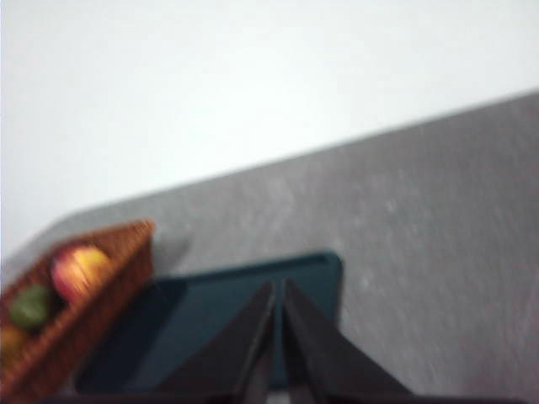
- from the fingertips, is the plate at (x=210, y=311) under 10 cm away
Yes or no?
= no
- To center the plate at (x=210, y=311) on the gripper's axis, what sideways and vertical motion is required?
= left: 7.1 cm and down: 18.7 cm
